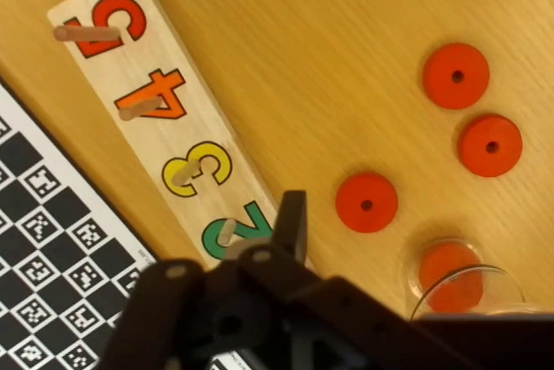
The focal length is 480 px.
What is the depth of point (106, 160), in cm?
28.1
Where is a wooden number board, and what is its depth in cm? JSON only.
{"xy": [187, 119], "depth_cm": 26.7}
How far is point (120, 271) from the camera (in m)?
0.292
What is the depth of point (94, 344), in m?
0.302
